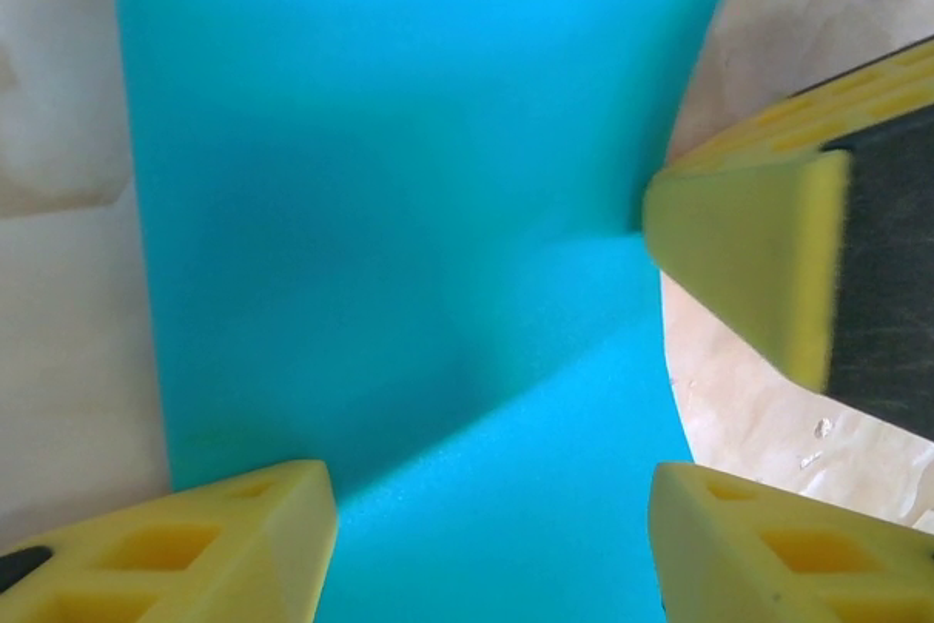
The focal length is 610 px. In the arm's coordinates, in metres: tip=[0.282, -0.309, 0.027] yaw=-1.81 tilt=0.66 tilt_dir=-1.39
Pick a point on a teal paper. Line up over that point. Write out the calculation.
Teal paper: pixel (406, 99)
Where the gripper would land: (442, 452)
Offset right in the picture ≈ -0.006 m
Offset up in the picture ≈ 0.058 m
Picture right, in the arm's axes = (cos(yaw), sin(yaw)) = (cos(-1.81), sin(-1.81)) = (-0.237, -0.972)
Picture up, in the arm's axes = (-sin(yaw), cos(yaw)) = (0.972, -0.237)
Move = offset right * picture right + offset up * picture up = -0.006 * (-0.237, -0.972) + 0.058 * (0.972, -0.237) = (0.058, -0.008) m
New position = tip + move = (0.282, -0.309) + (0.058, -0.008) = (0.340, -0.317) m
Distance to move = sqrt(0.058^2 + (-0.008)^2) = 0.059 m
Lined up already (within 0.02 m)? 0.059 >= 0.02, so no
